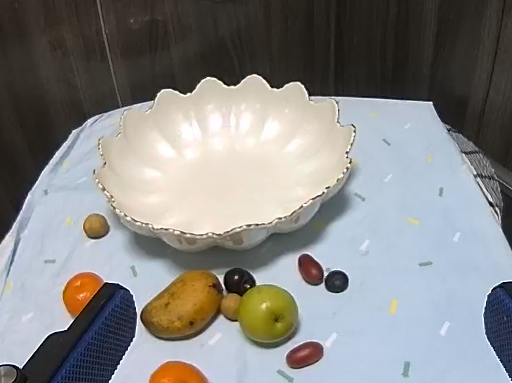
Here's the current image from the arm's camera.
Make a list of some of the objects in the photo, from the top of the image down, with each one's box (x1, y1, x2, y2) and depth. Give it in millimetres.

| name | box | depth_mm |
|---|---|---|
| white scalloped bowl | [94, 75, 355, 251] | 510 |
| dark blueberry | [223, 267, 256, 296] | 352 |
| dark blueberry | [325, 270, 348, 293] | 365 |
| green apple | [238, 284, 298, 345] | 306 |

